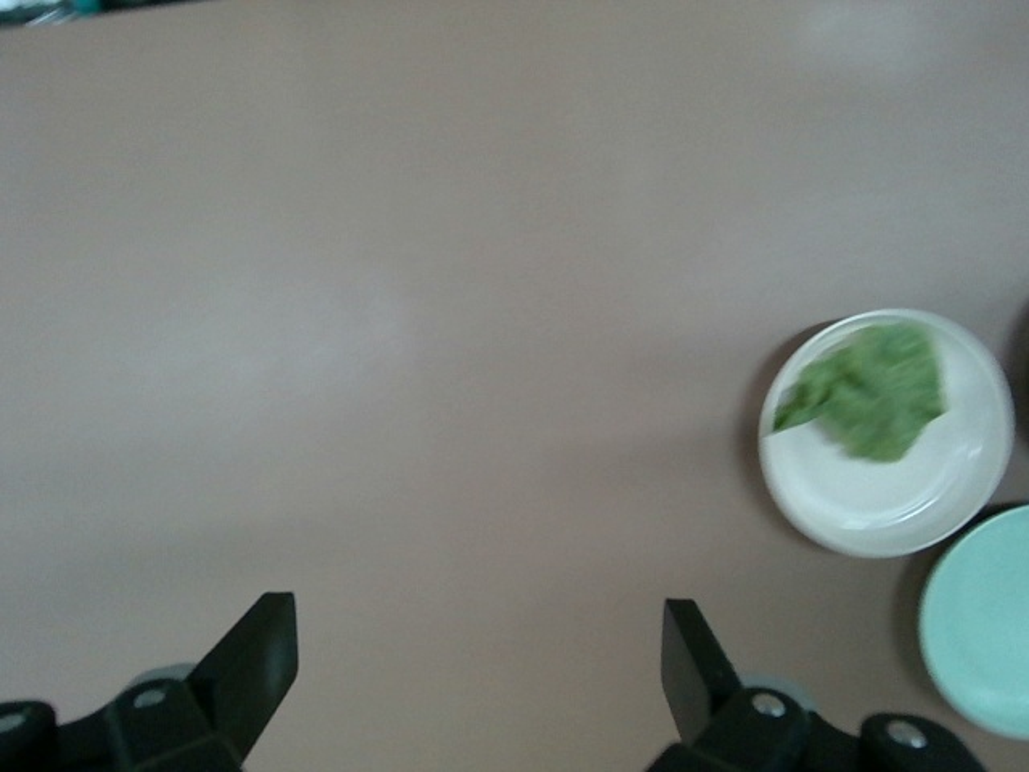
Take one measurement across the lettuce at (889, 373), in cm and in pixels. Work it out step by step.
Actual size ≈ 11.1 cm
Edge pixels: (830, 437), (926, 334)
Size in the image = sqrt((926 - 830)^2 + (437 - 334)^2) = 141 px
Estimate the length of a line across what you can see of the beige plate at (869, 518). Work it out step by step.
Actual size ≈ 20.2 cm
Edge pixels: (885, 309), (885, 557)
Size in the image = 557 - 309 = 248 px
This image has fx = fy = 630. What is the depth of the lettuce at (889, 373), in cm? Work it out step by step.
Depth = focal length * actual size / size in the image = 630 * 11.1 / 141 = 49.6 cm
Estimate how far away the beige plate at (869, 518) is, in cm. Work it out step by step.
Depth = focal length * actual size / size in the image = 630 * 20.2 / 248 = 51.3 cm
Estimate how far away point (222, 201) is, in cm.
50.6
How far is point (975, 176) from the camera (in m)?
0.503
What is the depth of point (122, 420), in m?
0.520
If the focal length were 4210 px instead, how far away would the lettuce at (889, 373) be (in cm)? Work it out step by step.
Depth = focal length * actual size / size in the image = 4210 * 11.1 / 141 = 331.4 cm
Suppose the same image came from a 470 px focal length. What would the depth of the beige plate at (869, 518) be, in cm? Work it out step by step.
Depth = focal length * actual size / size in the image = 470 * 20.2 / 248 = 38.3 cm
